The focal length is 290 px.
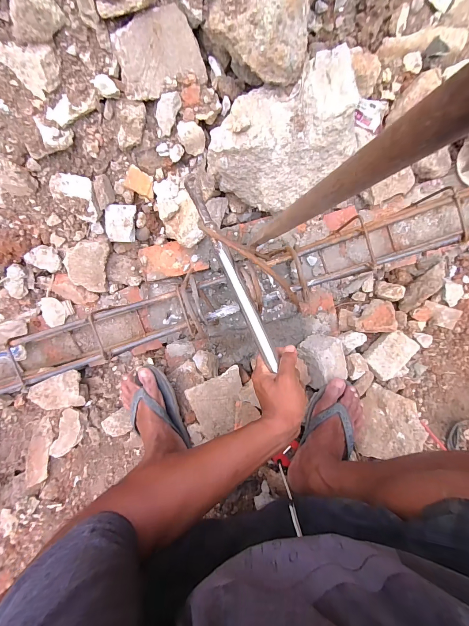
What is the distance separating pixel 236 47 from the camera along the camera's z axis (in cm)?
43.7

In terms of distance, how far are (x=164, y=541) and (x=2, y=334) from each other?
597mm

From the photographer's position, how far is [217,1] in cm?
43.1

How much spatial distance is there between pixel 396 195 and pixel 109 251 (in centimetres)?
61.0

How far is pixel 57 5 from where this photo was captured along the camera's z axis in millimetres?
412

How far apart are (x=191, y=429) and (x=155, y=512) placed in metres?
0.33

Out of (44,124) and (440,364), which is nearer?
(44,124)

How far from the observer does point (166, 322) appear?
660 mm

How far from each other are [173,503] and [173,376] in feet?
1.13

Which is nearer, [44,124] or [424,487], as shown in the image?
[424,487]

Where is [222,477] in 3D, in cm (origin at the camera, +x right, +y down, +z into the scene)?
(-1.6, 19.9, 34.4)

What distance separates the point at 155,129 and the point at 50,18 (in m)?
0.19

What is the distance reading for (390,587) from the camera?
0.21m

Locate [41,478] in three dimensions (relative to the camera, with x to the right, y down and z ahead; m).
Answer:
(-0.423, 0.362, 0.605)

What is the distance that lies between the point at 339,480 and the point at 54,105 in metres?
0.79

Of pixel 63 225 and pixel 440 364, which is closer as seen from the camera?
pixel 63 225

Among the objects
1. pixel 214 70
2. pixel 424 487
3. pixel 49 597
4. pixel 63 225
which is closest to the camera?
pixel 49 597

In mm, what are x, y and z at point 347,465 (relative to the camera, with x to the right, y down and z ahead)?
(192, 262, 500)

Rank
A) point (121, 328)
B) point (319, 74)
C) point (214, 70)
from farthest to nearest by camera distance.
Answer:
1. point (121, 328)
2. point (214, 70)
3. point (319, 74)

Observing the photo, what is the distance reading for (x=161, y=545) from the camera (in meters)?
0.29

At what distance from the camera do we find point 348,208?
25.13 inches

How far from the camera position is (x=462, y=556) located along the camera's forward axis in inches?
11.01

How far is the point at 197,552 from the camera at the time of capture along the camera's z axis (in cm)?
41.6
